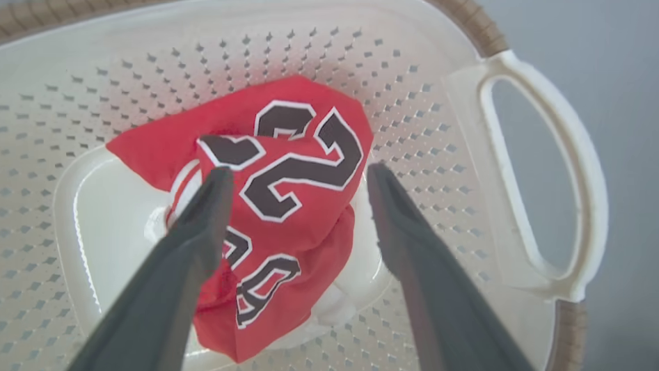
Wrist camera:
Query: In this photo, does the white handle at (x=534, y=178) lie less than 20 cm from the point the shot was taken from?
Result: no
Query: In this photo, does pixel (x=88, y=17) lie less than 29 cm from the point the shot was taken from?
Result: yes
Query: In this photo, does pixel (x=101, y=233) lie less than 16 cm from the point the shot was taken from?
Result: no
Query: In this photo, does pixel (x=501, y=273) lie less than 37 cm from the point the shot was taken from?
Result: yes
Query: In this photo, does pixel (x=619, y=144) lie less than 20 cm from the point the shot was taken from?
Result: no
